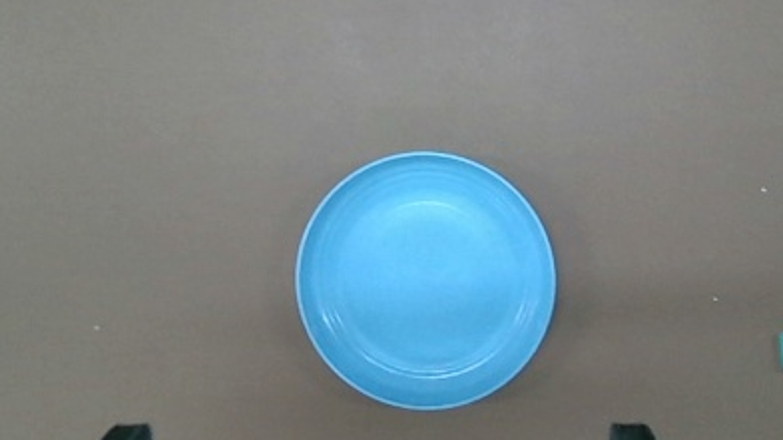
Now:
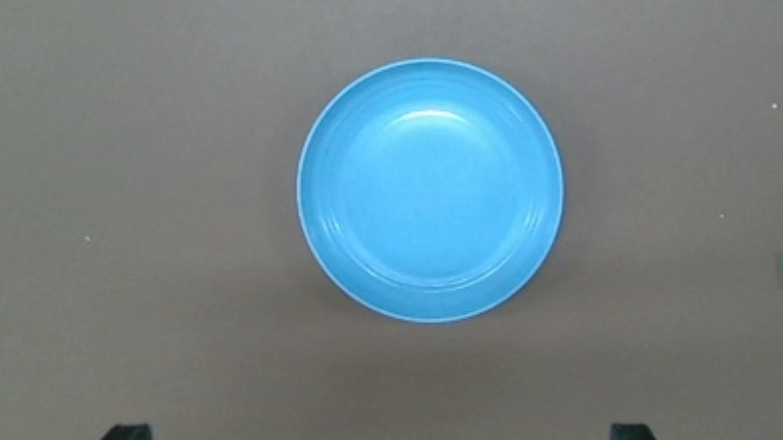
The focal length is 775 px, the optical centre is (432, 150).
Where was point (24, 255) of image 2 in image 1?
[36, 345]
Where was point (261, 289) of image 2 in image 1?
[263, 376]
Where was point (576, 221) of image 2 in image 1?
[571, 307]
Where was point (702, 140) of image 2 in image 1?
[693, 225]
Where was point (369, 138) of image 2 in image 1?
[366, 228]
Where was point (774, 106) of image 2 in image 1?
[763, 191]
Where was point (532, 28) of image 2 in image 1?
[523, 119]
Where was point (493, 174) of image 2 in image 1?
[487, 262]
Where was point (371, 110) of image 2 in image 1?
[367, 201]
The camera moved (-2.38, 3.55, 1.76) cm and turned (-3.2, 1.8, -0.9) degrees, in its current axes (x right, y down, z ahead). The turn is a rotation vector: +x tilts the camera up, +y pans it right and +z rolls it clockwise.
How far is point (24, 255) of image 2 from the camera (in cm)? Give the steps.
Match in image 1: (36, 345)
Lens distortion: small
Without the rotation = (36, 345) rotated by (3.2, -1.8, 0.9) degrees = (7, 296)
Disparity in y = 296 - 255 = 41 px
Pixels from centre = 296 - 150 = 146 px
Depth = (focal length * move down - pixels from centre * move ahead) / disparity = (775 * 3.55 - 146 * 1.76) / 41 = (2751.25 - 256.96) / 41 = 2494.29 / 41 = 60.8 cm
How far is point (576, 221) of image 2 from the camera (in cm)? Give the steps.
Match in image 1: (571, 307)
Lens distortion: small
Without the rotation = (571, 307) rotated by (3.2, -1.8, 0.9) degrees = (543, 264)
Disparity in y = 264 - 221 = 43 px
Pixels from centre = 264 - 150 = 114 px
Depth = (focal length * move down - pixels from centre * move ahead) / disparity = (775 * 3.55 - 114 * 1.76) / 43 = (2751.25 - 200.64) / 43 = 2550.61 / 43 = 59.3 cm
